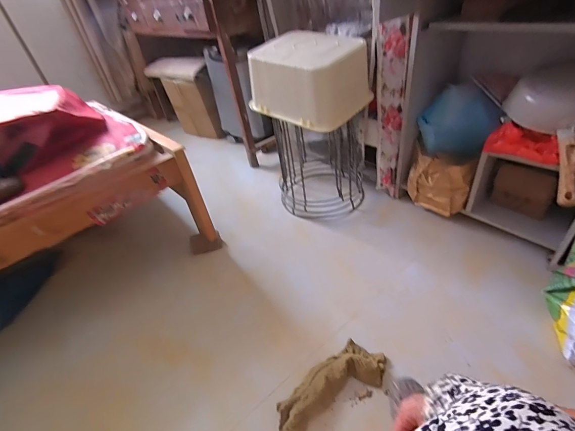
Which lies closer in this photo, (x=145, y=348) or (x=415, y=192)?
(x=145, y=348)

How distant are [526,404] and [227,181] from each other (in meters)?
1.349

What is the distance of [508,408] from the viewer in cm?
23.8

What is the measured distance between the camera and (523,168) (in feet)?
2.838

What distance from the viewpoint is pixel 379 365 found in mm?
707

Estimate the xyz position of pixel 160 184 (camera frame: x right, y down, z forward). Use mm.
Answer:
(-380, -93, 917)

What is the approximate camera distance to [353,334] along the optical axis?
0.803 meters

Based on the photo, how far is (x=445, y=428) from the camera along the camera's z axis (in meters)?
0.253

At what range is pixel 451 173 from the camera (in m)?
0.967

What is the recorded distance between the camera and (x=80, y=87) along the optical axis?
2.058 meters

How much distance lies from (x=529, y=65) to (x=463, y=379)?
896 millimetres

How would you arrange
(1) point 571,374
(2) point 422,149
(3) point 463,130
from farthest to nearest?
(2) point 422,149 > (3) point 463,130 > (1) point 571,374

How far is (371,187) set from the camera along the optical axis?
1.258m

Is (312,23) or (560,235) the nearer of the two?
(560,235)

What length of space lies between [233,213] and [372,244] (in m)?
0.591

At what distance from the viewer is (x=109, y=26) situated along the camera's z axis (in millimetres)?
1947

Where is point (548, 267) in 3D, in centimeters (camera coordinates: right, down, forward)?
(72.6, 14.4, 85.1)

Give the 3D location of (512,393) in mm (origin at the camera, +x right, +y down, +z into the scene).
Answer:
(185, 147, 252)

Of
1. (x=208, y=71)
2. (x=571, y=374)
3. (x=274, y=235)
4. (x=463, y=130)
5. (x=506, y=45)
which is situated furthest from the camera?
(x=208, y=71)

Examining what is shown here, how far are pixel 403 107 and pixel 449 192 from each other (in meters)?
0.315

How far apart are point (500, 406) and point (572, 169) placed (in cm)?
72.5

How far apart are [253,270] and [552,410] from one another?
0.803 metres
